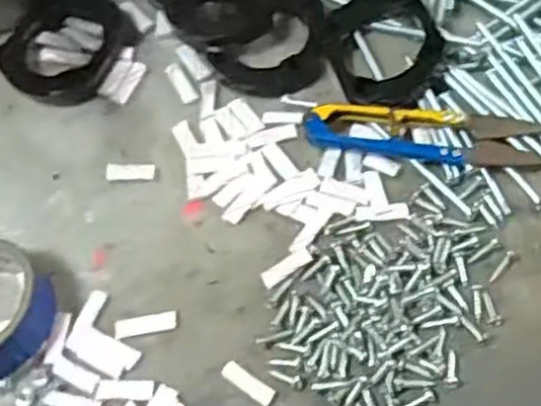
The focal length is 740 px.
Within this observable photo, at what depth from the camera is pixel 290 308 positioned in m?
0.283

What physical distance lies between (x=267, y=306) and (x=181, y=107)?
0.343 ft

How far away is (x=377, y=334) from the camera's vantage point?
270 mm

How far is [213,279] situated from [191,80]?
0.318 feet

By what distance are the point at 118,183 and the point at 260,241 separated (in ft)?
0.223

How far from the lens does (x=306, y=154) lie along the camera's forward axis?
314 mm

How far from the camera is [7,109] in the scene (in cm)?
35.6

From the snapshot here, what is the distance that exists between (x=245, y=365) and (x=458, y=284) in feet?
0.279

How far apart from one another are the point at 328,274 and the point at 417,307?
3.7 centimetres

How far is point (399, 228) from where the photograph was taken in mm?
289

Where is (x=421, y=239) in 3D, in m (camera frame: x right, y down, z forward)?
(0.059, 0.014, 0.284)

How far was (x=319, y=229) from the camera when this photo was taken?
29.5cm

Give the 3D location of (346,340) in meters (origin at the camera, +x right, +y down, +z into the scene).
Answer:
(0.028, 0.051, 0.272)

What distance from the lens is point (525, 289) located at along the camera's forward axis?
270 mm

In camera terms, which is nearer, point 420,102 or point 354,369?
point 354,369

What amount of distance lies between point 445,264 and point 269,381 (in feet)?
0.260

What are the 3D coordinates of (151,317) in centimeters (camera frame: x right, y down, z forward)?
(-4.4, 4.4, 29.2)

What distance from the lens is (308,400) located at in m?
0.268

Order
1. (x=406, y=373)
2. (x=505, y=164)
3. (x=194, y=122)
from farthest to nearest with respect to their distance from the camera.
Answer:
(x=194, y=122) > (x=505, y=164) > (x=406, y=373)

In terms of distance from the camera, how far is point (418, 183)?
11.64 inches

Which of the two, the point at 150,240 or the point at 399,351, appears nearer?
the point at 399,351

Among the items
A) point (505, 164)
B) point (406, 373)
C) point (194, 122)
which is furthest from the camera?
point (194, 122)

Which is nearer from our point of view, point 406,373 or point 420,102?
point 406,373
